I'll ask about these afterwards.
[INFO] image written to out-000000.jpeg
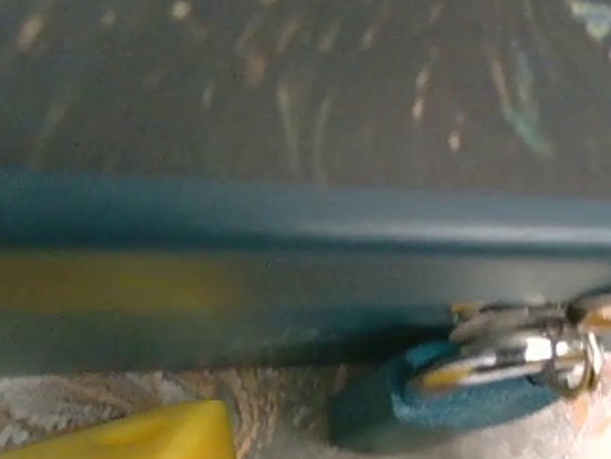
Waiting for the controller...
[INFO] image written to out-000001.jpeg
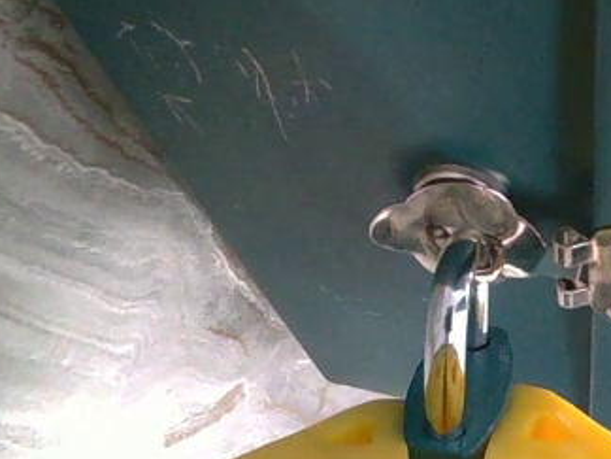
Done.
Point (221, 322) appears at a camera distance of 0.156 meters.
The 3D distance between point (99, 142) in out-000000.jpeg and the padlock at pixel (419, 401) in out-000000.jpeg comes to 0.056 meters.
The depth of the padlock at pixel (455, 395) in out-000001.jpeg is 0.077 meters.
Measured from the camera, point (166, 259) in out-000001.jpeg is 0.137 meters away.
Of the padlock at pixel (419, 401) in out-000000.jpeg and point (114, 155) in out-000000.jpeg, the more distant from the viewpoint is the padlock at pixel (419, 401) in out-000000.jpeg.
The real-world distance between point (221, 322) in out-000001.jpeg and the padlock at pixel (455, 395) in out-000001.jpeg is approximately 0.085 meters.
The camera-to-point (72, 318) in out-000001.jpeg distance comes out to 0.122 meters.
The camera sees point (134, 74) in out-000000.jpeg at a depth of 0.036 meters.
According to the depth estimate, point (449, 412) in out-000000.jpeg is 0.083 meters from the camera.
